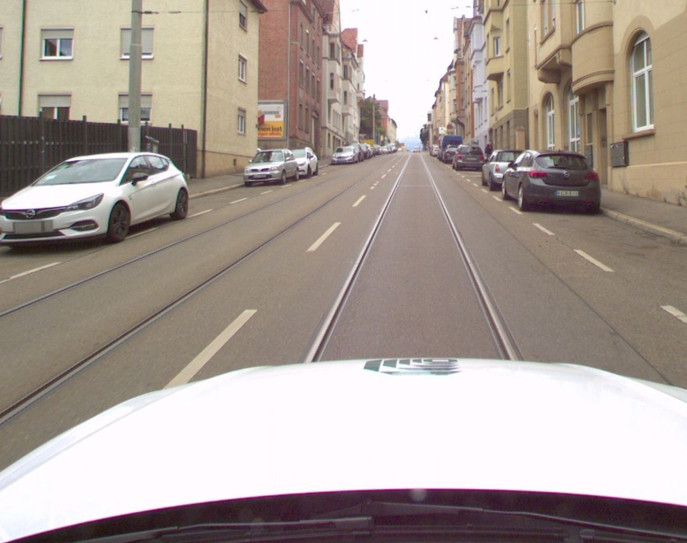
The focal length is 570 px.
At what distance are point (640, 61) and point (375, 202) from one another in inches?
334

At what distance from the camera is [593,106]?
17.2 meters

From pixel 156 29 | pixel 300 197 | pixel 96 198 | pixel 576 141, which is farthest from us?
pixel 156 29

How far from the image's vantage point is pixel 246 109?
30348 mm

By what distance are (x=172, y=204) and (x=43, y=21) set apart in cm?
1817

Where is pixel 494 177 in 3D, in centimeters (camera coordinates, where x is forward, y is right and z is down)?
(1852, 510, -304)

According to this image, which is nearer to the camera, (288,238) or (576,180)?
(288,238)

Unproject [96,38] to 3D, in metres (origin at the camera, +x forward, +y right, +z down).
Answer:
(24.17, -10.48, -9.81)

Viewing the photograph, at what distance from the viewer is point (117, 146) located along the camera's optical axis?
1806cm

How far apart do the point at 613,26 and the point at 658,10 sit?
3109 millimetres

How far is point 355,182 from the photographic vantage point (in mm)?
22965

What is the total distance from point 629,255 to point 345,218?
19.6 feet

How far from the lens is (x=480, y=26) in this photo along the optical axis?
150ft

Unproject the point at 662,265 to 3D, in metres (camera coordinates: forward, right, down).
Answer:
(7.02, 4.06, -0.05)

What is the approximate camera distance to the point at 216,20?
25032 mm

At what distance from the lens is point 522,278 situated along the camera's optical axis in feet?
21.6

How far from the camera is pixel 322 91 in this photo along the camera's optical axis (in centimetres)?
5701

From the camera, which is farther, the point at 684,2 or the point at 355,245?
the point at 684,2

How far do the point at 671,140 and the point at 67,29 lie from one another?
2403 cm

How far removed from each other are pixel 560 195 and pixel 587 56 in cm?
687

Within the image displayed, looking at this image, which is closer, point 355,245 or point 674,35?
point 355,245

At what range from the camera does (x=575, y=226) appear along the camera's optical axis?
34.6 feet

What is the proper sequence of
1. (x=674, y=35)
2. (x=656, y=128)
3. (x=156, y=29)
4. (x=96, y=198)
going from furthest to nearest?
(x=156, y=29) → (x=656, y=128) → (x=674, y=35) → (x=96, y=198)
